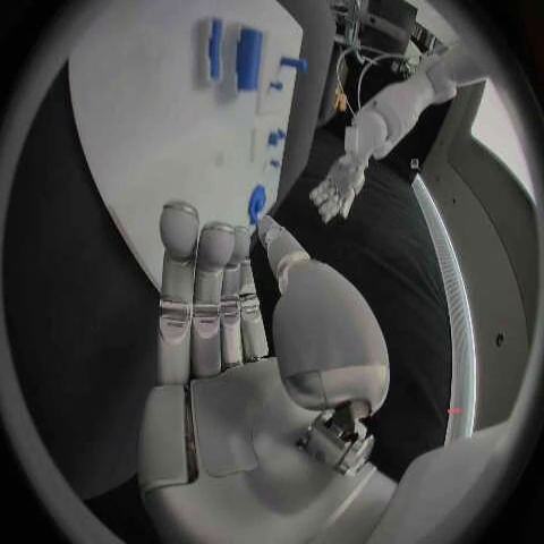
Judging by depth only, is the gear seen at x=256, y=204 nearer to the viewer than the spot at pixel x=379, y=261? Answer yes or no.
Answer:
Yes
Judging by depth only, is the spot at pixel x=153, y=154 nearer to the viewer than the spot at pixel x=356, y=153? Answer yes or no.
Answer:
Yes
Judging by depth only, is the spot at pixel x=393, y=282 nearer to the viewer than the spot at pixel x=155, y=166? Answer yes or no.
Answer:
No
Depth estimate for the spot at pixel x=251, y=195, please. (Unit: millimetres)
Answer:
288 mm
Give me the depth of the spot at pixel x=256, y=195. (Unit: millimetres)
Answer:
294 mm
